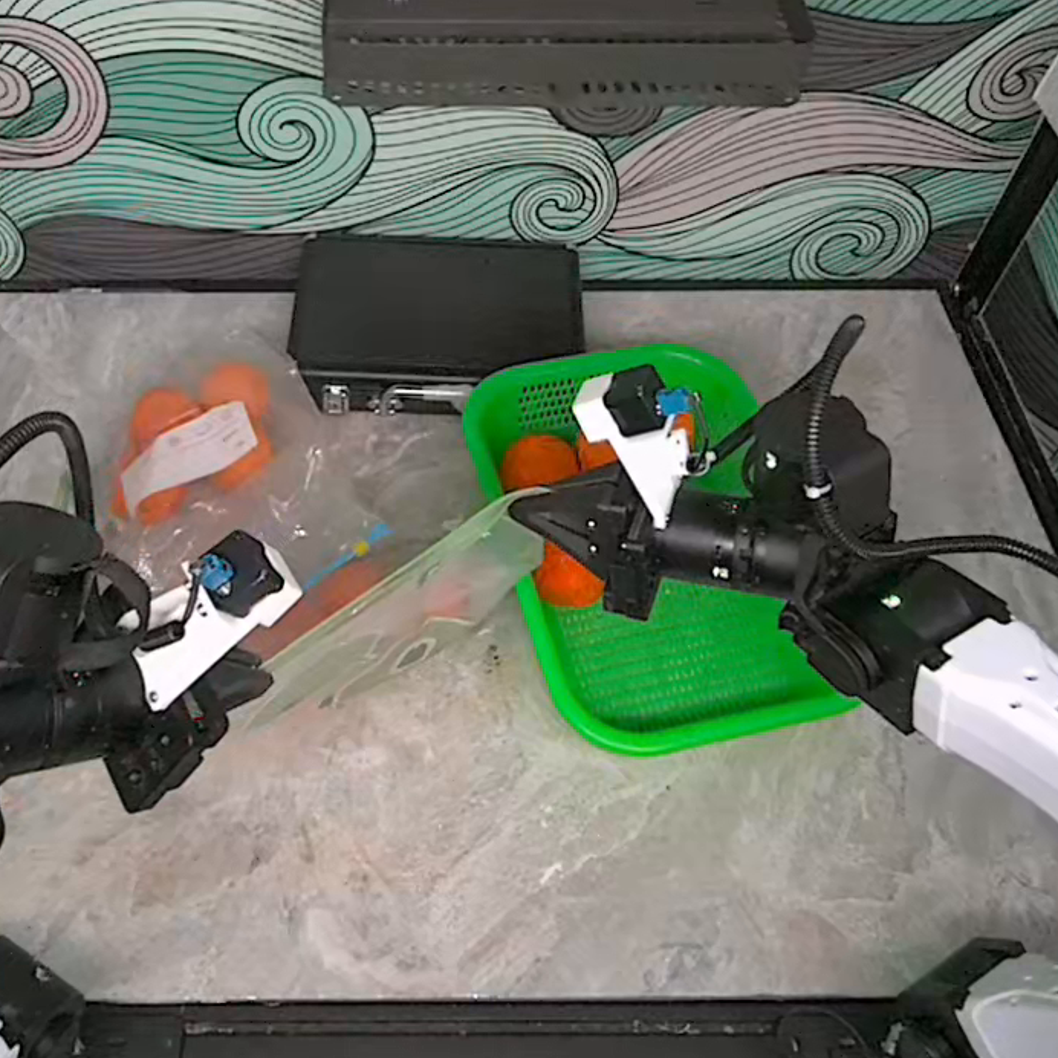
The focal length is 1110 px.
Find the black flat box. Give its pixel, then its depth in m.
(353, 305), 1.146 m
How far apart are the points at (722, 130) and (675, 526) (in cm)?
60.6
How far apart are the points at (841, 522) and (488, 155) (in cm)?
66.9
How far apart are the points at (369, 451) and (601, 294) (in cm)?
34.1
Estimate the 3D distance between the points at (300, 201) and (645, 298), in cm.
39.8
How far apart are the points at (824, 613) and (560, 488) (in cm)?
17.6
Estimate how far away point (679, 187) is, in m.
1.188
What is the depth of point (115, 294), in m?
1.235
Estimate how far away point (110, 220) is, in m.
1.231
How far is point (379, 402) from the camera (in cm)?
108.1
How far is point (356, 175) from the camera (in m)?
1.177
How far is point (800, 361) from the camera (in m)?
1.161
